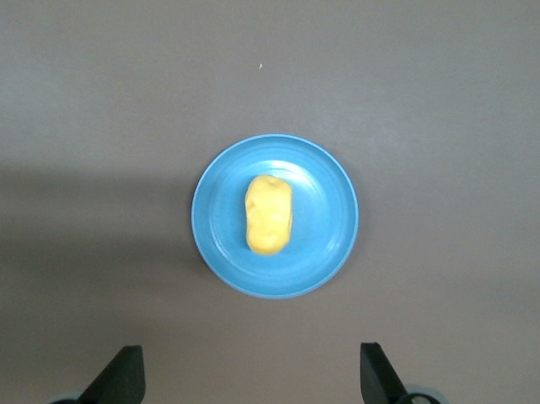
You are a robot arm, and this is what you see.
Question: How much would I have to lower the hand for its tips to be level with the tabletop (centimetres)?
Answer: approximately 29.9 centimetres

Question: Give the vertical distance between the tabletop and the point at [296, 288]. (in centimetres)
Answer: approximately 1.8 centimetres

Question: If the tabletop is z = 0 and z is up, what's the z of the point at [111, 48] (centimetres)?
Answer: approximately 0.0 centimetres

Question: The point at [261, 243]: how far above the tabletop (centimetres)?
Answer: approximately 5.2 centimetres

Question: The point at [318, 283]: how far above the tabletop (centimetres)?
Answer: approximately 2.2 centimetres

